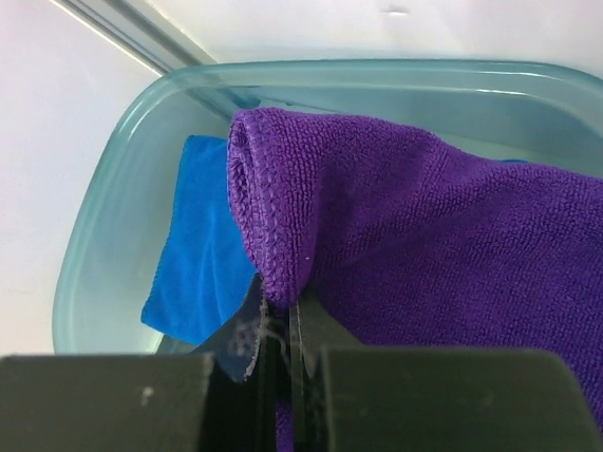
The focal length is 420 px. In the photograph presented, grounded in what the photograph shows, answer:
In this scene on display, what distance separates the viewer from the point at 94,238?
33.0 centimetres

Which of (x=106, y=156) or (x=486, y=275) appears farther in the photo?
(x=106, y=156)

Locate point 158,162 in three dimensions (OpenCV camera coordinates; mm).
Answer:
(-122, -55, 353)

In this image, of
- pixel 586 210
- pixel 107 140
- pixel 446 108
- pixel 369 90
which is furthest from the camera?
pixel 107 140

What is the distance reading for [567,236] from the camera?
5.42 inches

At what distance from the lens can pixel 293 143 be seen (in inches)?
4.74

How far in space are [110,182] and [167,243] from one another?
6.7cm

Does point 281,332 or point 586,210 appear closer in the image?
point 281,332

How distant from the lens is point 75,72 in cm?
29.9

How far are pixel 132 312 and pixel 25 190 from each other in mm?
126

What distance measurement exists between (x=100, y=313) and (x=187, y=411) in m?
0.343

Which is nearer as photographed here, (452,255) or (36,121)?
(452,255)

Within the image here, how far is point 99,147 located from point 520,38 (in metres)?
0.299

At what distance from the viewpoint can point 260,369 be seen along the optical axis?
0.069 meters

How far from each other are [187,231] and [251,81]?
0.132m

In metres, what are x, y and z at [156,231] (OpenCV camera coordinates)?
(-0.127, 0.005, 0.360)

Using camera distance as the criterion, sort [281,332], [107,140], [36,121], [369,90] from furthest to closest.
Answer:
[107,140] → [36,121] → [369,90] → [281,332]

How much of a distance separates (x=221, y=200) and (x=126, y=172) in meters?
0.084

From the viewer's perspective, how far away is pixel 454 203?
5.42 inches

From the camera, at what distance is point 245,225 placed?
130 mm

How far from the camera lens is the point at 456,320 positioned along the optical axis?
135mm

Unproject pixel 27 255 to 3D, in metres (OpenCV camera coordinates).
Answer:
(-0.211, 0.022, 0.312)

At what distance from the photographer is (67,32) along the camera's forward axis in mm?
286
